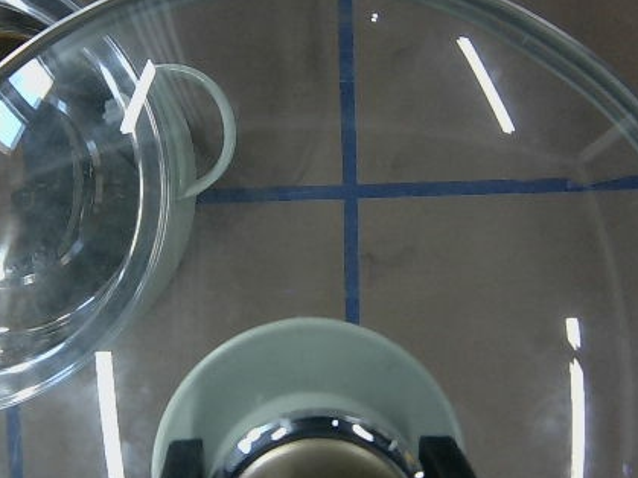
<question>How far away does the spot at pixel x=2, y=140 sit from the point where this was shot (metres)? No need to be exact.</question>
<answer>0.20 metres</answer>
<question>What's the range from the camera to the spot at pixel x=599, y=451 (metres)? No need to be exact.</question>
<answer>0.53 metres</answer>
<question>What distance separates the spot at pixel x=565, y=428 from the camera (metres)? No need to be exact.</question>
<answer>0.53 metres</answer>
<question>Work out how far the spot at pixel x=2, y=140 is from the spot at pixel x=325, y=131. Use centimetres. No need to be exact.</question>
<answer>31 centimetres</answer>
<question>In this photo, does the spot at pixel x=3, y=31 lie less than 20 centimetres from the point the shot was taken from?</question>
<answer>no</answer>
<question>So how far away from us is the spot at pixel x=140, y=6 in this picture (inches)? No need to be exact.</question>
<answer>7 inches</answer>
